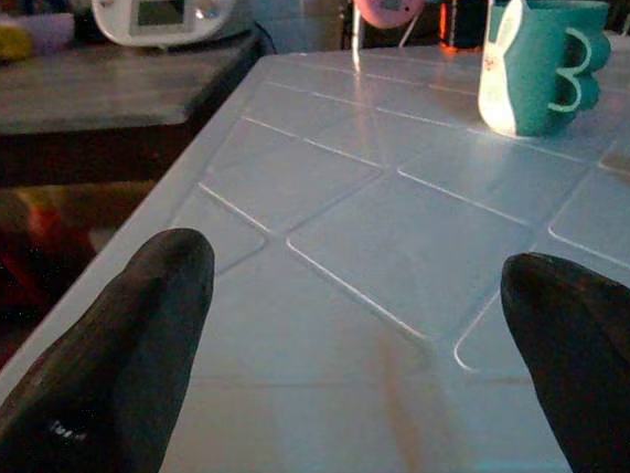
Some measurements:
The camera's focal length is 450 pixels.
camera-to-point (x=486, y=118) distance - 13.7 in.
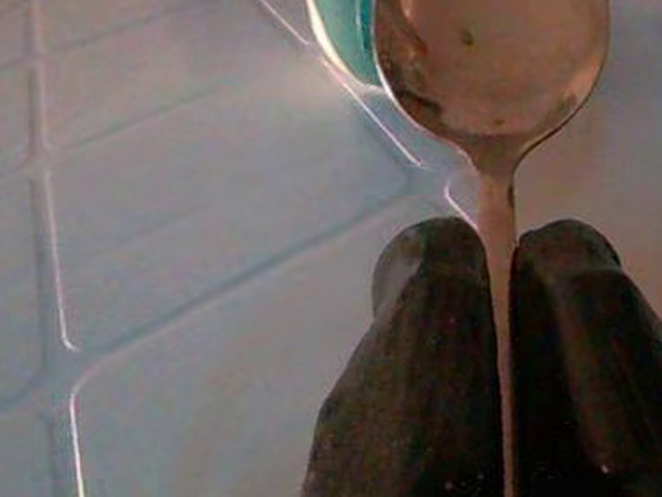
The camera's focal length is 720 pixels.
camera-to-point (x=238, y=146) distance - 8.9 in.
